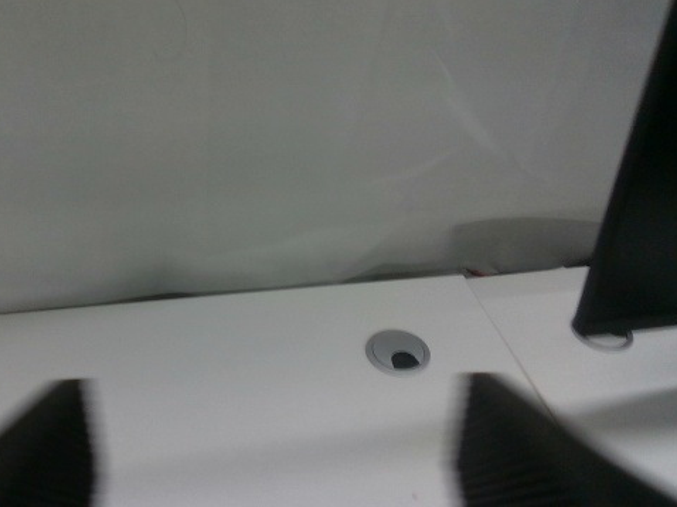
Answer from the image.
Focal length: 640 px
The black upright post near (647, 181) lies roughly 15in from the fingertips.
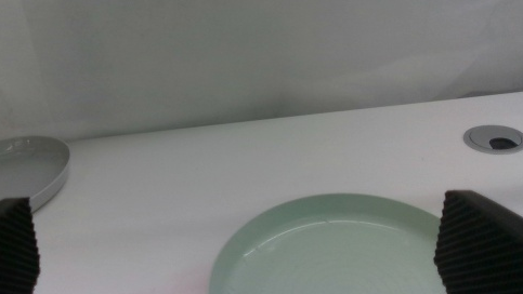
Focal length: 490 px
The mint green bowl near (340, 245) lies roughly 11in from the fingertips.
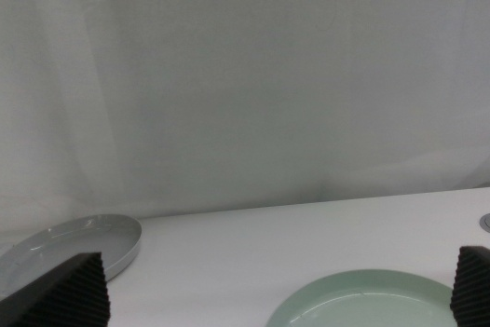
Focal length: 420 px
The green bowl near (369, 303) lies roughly 12in from the fingertips.
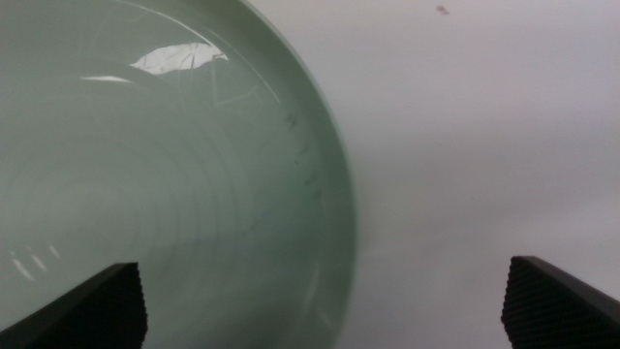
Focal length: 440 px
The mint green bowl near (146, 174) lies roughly 3in from the fingertips.
